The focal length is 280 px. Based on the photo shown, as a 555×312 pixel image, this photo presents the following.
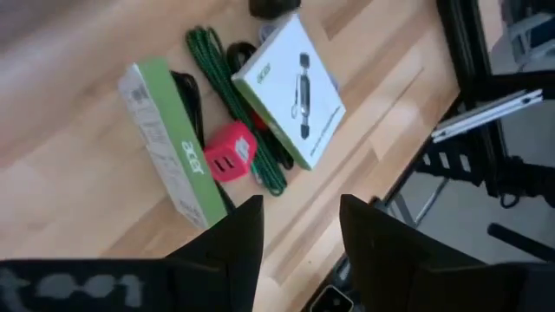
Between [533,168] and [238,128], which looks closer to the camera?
[238,128]

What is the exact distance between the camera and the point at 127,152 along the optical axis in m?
0.223

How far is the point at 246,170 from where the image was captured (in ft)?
0.755

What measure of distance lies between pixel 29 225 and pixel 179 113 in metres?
0.146

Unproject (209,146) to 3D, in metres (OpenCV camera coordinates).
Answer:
(-0.058, -0.010, 0.233)

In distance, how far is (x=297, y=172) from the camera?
12.64 inches

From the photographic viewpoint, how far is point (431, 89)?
44.8 cm

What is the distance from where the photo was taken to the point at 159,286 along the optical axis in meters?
0.035

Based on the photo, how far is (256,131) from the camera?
271mm

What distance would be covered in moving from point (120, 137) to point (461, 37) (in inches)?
20.04

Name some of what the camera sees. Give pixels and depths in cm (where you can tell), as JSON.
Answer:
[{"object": "green braided stick", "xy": [238, 100]}, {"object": "pale green flat box", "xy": [169, 143], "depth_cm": 16.1}]

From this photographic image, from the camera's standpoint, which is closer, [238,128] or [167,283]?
[167,283]

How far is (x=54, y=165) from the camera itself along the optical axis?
0.653 ft

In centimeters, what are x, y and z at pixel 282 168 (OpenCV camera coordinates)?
(0.3, 1.1, 30.7)

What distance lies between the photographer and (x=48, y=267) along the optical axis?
0.115 ft

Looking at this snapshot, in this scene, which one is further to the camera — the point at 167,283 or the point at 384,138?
the point at 384,138

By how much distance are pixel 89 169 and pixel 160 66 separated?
0.117 m

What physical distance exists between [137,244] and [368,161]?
29.5 cm
